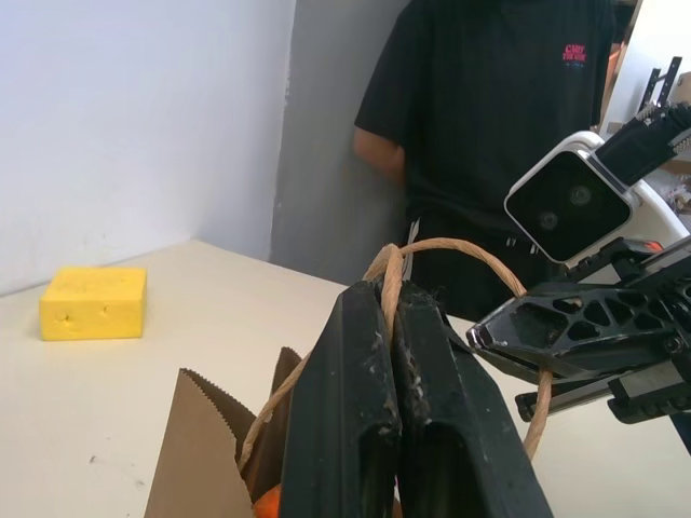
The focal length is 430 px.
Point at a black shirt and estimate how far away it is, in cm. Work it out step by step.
Pixel: (481, 83)
Opposite edges: (367, 89), (598, 122)
Apparent size = √((598 - 367)² + (122 - 89)²) = 233 px
True size ≈ 49.3 cm
Distance = focal length × true size / apparent size = 430 × 49.3 / 233 = 91.0 cm
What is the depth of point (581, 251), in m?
0.19
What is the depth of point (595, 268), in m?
0.17
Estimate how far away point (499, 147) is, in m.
0.85
